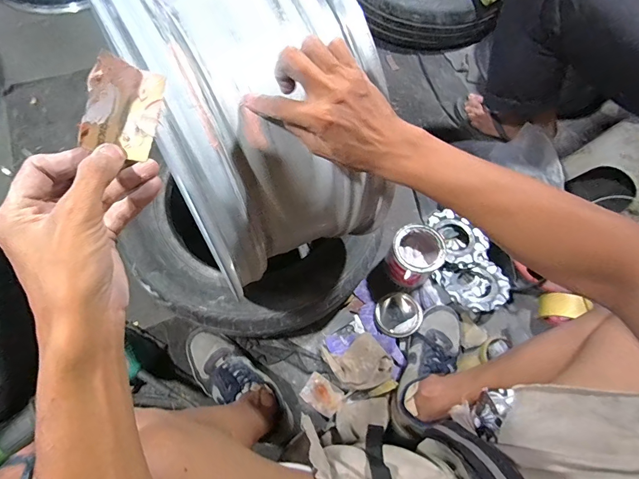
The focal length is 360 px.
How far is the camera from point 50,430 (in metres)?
0.202

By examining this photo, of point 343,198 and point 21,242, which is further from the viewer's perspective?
point 343,198

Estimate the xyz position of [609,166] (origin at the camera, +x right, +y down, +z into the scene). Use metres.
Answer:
(0.622, -0.158, 0.821)

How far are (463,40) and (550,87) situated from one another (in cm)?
37.8

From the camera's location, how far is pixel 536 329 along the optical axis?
80.5cm

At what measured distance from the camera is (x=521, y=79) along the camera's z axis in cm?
74.8

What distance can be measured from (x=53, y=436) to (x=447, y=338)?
68.5 centimetres

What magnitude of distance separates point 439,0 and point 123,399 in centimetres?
110.4

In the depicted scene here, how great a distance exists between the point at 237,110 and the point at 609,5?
1.982 feet

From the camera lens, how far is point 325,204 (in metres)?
0.478

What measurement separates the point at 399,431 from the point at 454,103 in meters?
0.826

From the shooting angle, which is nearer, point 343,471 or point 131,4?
point 131,4

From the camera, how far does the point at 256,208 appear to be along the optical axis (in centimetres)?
42.1

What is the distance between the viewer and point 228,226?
1.281ft

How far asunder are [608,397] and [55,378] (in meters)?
0.558

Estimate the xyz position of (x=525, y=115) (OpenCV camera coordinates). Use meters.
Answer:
(0.463, -0.281, 0.852)

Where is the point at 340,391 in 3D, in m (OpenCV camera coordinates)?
(0.039, 0.301, 0.724)

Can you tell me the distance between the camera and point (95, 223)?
8.79 inches

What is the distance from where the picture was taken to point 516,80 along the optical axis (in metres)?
0.754

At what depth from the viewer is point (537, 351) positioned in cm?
55.9

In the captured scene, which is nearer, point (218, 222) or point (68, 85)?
point (218, 222)

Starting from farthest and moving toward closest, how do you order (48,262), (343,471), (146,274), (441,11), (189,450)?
(441,11)
(146,274)
(343,471)
(189,450)
(48,262)

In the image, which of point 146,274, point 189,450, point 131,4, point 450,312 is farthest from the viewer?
point 450,312
